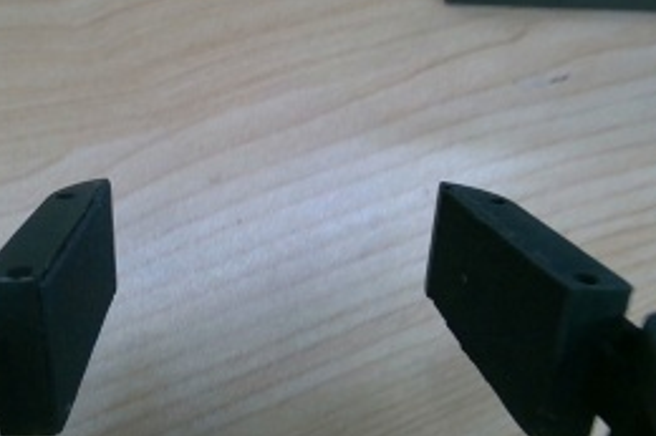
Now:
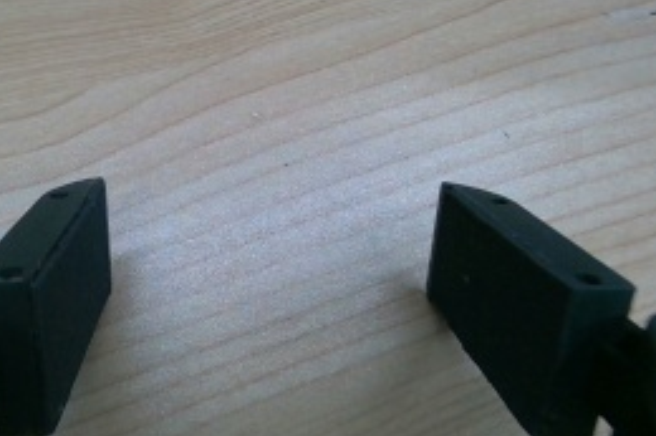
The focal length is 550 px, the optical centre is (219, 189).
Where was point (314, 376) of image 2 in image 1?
[261, 407]
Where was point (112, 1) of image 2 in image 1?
[87, 71]
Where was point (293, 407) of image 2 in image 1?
[244, 433]
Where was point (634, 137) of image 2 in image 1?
[532, 192]
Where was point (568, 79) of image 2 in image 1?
[481, 141]
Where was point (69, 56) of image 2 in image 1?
[49, 124]
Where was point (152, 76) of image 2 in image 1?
[123, 142]
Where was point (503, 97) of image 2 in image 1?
[425, 157]
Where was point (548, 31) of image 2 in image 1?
[466, 97]
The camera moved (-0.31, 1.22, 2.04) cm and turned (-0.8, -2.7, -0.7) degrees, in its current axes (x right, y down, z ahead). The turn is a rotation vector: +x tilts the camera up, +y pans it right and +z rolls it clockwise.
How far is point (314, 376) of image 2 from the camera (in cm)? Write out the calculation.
Match in image 1: (261, 407)
Lens distortion: small
Corrected for the turn = (261, 407) rotated by (0.8, 2.7, 0.7) degrees = (284, 400)
Disparity in x = 284 - 314 = -30 px
Pixels from centre = 284 - 219 = 65 px
Depth = (focal length * move right - pixels from centre * move ahead) / disparity = (550 * (-0.31) - 65 * 2.04) / (-30) = (-170.5 - 132.6) / (-30) = -303.1 / (-30) = 10.1 cm
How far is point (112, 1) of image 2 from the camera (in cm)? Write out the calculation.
Match in image 1: (87, 71)
Lens distortion: small
Corrected for the turn = (87, 71) rotated by (0.8, 2.7, 0.7) degrees = (115, 63)
Disparity in y = 63 - 1 = 62 px
Pixels from centre = 63 - 189 = -126 px
Depth = (focal length * move down - pixels from centre * move ahead) / disparity = (550 * 1.22 - (-126) * 2.04) / 62 = (671 - (-257.04)) / 62 = 928.04 / 62 = 15.0 cm
